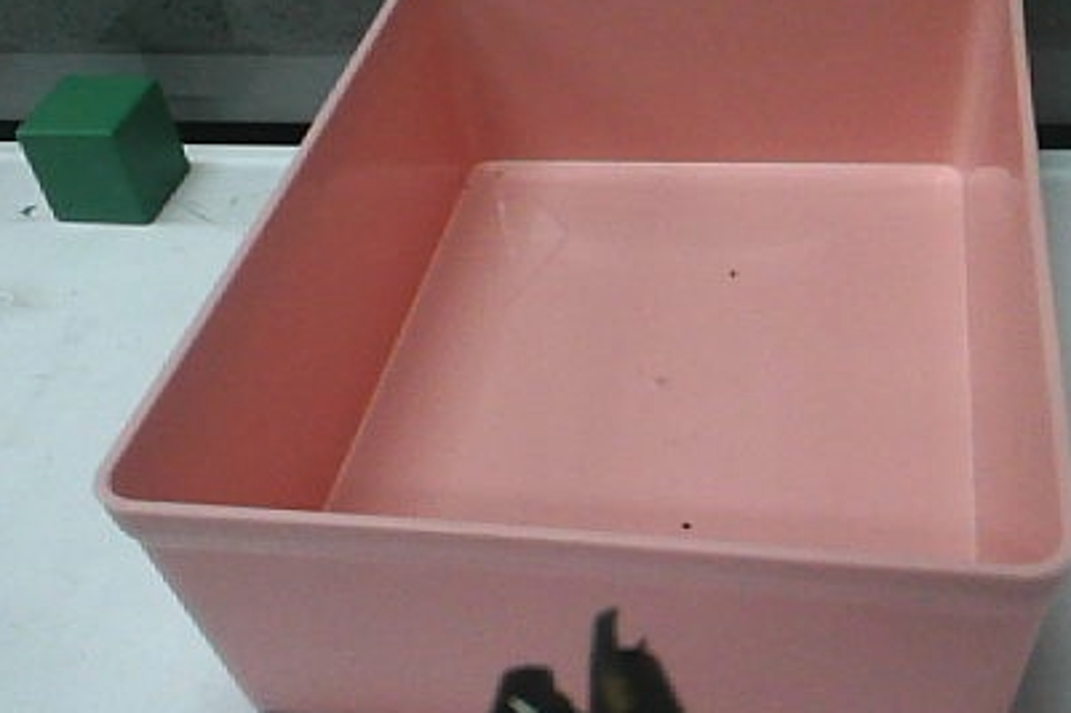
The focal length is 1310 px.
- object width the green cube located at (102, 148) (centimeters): 6.3
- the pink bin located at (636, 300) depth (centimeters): 52.5
